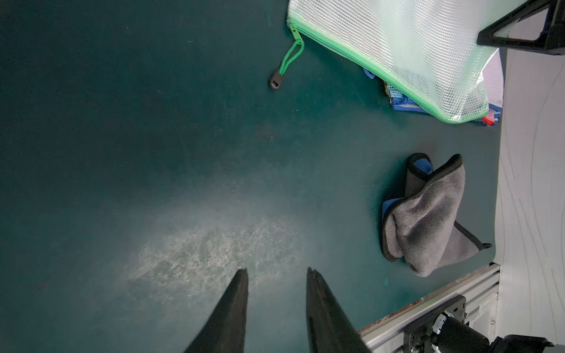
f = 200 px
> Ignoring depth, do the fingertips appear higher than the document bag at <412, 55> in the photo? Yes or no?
No
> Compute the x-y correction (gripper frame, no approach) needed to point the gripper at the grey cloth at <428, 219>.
Right: 21.2 cm; down: 9.6 cm
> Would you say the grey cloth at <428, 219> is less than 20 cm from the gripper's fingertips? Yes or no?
No
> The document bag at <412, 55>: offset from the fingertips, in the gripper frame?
Right: 17.6 cm; up: 10.1 cm; forward: 23.8 cm
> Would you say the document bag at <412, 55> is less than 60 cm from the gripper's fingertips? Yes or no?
Yes
